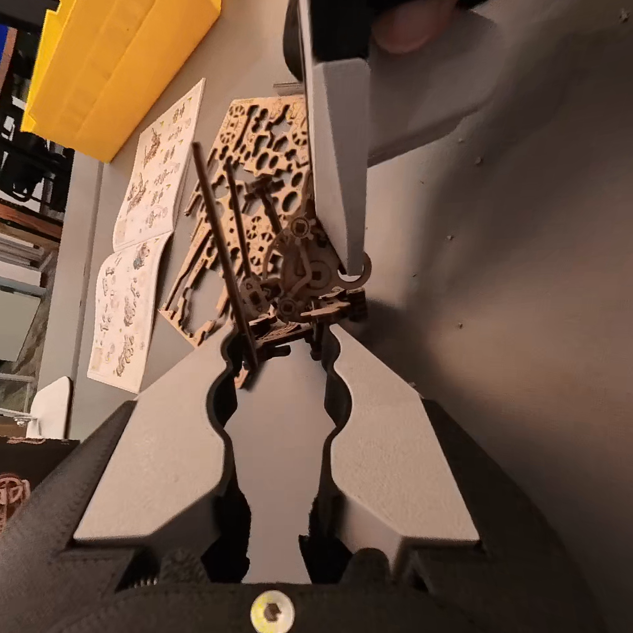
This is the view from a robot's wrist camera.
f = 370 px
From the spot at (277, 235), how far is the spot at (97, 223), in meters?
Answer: Straight line: 0.468 m.
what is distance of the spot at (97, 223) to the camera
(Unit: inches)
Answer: Looks like 19.6 in.
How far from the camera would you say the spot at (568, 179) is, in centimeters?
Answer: 14.3 cm or so.
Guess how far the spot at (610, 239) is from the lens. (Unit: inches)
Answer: It's roughly 5.1 in from the lens.
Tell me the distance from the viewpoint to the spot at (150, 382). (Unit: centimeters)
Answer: The depth is 29.6 cm.
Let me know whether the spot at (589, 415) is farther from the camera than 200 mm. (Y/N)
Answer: N
